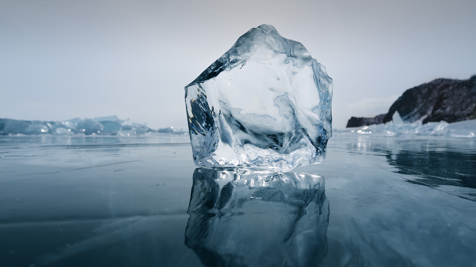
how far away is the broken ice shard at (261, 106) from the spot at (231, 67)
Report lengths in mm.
~125 mm.
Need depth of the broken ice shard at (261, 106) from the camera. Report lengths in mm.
~668 mm.
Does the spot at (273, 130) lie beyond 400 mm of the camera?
Yep.
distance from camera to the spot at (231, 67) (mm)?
~667 mm.
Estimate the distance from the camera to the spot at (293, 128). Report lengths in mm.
~678 mm.
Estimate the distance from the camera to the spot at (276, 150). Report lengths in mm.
~685 mm.
